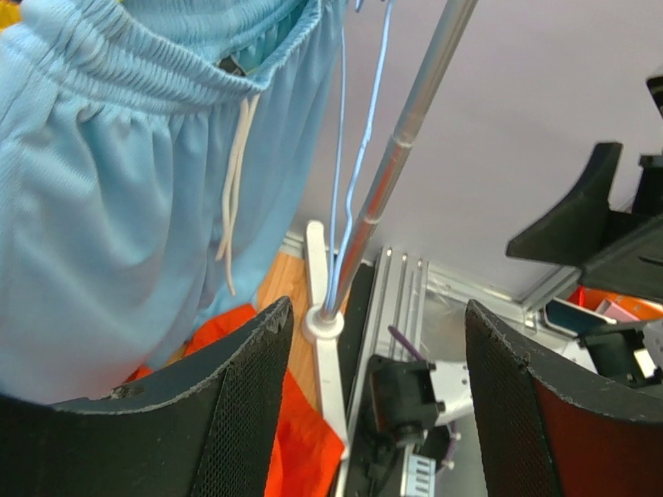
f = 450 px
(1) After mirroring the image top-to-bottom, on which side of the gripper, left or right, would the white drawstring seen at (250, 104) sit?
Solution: left
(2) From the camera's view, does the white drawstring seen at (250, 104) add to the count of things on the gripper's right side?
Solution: no
